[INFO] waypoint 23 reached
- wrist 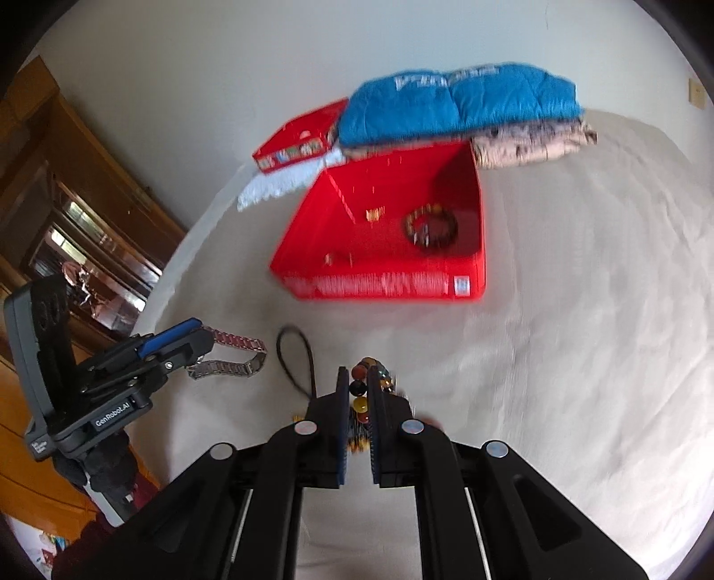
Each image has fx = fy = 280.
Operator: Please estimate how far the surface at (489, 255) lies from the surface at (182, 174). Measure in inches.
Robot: 55.7 inches
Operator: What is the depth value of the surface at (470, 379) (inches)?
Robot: 9.2 inches
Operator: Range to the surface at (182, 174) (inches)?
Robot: 41.5 inches
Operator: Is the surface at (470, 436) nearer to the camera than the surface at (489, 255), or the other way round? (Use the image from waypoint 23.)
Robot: the surface at (470, 436)
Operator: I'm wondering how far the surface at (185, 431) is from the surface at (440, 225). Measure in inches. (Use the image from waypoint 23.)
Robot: 19.3 inches
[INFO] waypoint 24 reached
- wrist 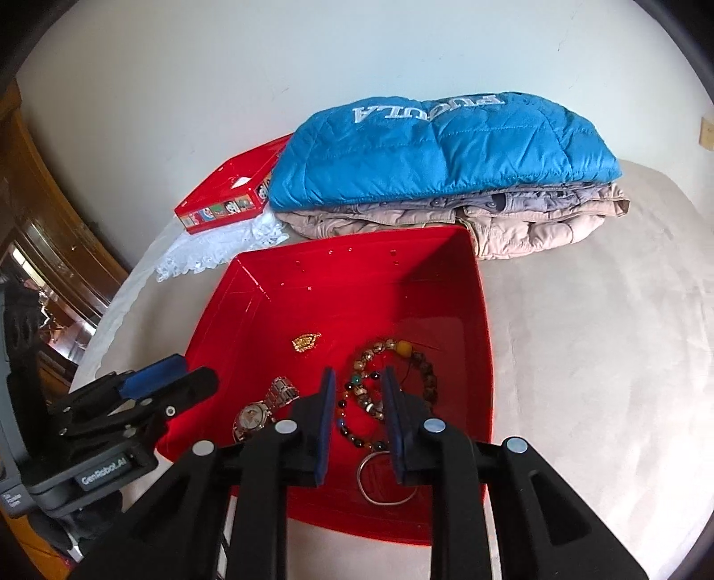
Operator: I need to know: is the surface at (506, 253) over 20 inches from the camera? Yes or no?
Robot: no
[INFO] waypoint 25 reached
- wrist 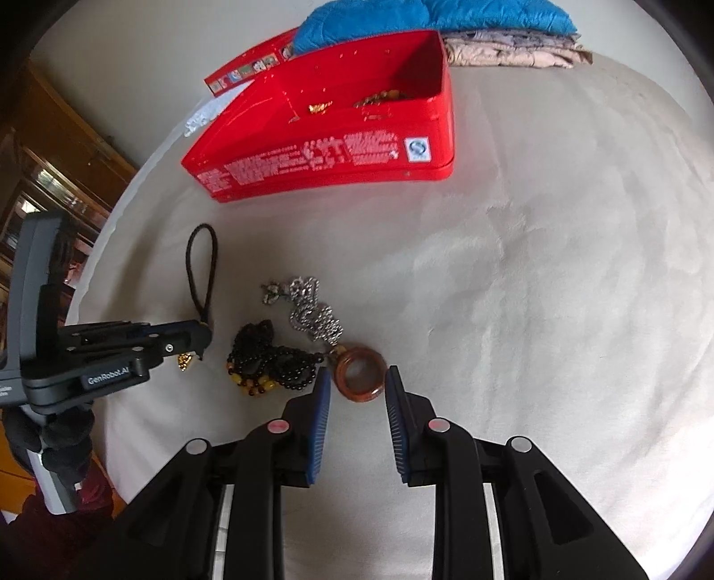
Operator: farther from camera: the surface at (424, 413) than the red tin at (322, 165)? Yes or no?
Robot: no
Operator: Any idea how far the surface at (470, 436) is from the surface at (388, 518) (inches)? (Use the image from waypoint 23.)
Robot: 4.2 inches
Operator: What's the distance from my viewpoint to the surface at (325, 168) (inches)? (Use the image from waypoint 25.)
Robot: 7.6 inches
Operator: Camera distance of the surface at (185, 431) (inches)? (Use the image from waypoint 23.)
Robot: 13.4 inches
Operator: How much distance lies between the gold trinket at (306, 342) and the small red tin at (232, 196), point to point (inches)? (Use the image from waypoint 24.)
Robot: 12.3 inches
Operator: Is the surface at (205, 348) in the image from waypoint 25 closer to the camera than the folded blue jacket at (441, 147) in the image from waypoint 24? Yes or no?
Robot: yes
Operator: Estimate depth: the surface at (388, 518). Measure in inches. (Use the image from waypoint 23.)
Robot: 7.5 inches
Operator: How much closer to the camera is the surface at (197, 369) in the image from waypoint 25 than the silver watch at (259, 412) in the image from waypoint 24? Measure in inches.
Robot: 1.4 inches
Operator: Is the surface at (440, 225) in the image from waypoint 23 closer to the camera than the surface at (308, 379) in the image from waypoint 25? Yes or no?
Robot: no
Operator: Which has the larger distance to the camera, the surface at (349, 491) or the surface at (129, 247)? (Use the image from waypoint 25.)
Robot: the surface at (129, 247)
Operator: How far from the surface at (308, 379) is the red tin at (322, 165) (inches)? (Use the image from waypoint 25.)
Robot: 6.1 inches
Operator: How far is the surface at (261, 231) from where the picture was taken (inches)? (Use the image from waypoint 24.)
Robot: 15.5 inches
